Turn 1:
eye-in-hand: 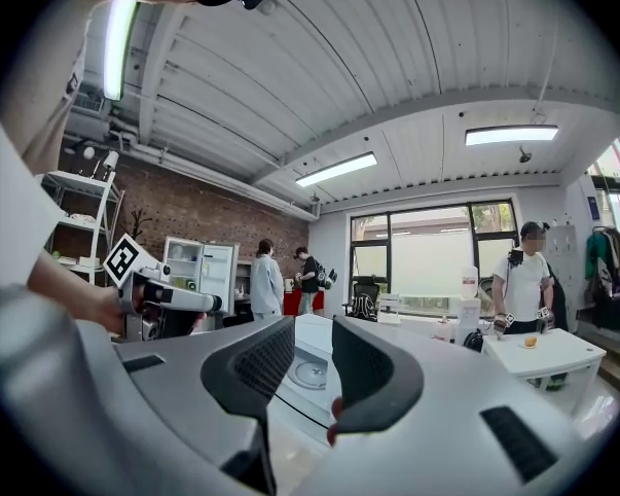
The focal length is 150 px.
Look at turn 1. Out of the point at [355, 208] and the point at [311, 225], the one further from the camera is the point at [311, 225].
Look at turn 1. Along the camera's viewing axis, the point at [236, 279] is 2.68 meters out.
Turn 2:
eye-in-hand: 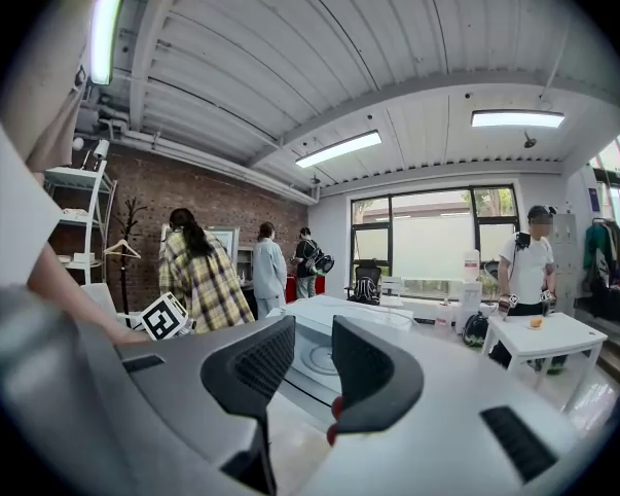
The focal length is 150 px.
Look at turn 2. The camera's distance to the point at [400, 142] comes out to 1.83 meters.
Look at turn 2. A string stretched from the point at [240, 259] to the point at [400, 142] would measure 3.29 meters.
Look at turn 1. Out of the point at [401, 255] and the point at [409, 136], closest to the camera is the point at [409, 136].
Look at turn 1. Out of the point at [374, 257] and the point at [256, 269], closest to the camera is the point at [256, 269].
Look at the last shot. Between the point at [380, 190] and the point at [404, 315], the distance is 3.22 meters.
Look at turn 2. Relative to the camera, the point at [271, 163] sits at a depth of 2.75 meters.
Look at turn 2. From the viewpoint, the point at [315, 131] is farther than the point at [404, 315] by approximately 1.13 meters.
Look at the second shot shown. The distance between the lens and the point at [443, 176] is 2.20 meters.
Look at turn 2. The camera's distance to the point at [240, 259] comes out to 2.69 meters.
